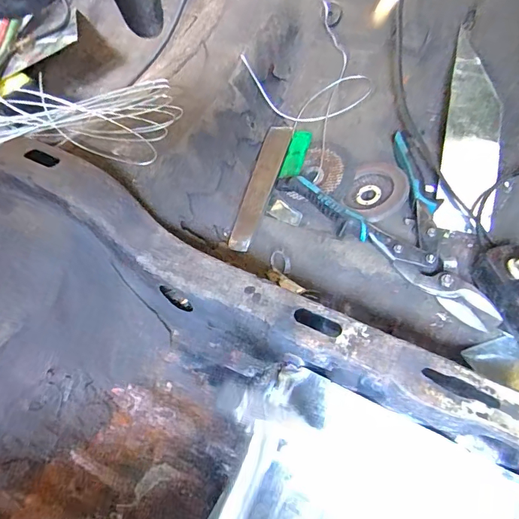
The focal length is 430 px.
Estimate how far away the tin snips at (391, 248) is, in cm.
44.9
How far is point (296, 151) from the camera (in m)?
0.501
